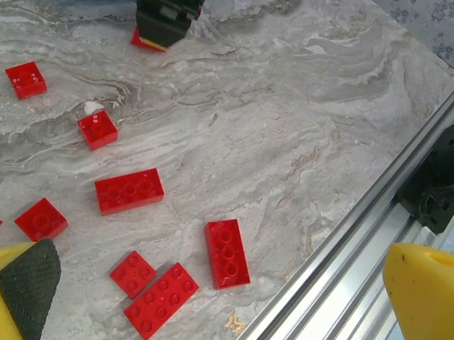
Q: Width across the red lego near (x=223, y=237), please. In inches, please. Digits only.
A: 1.3
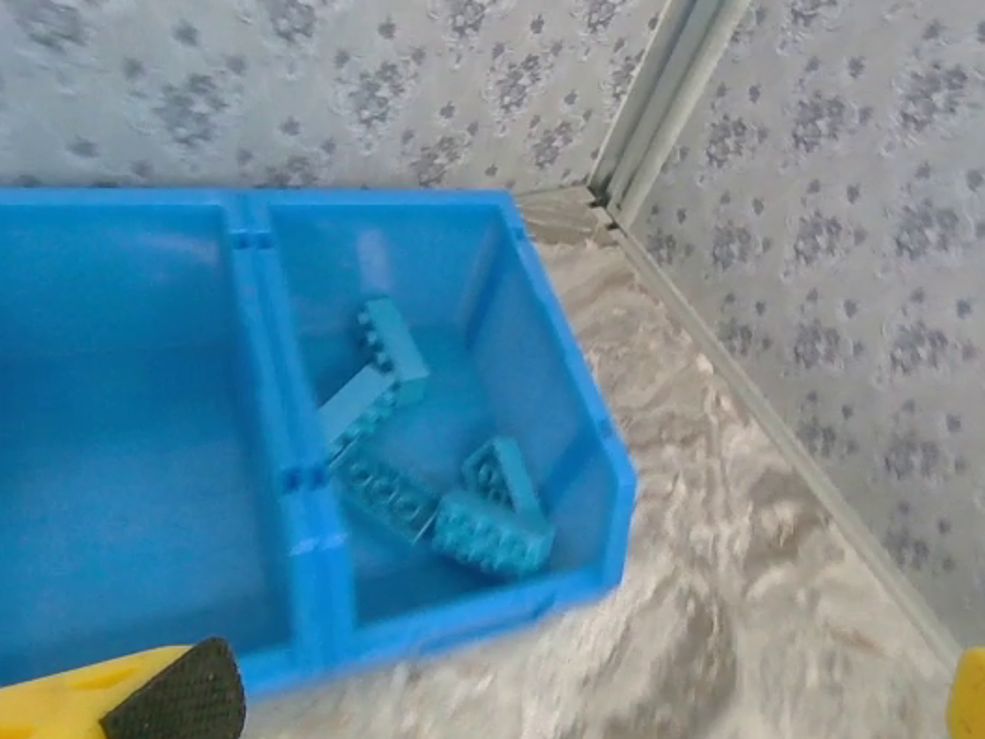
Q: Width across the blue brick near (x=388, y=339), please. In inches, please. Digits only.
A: 1.2
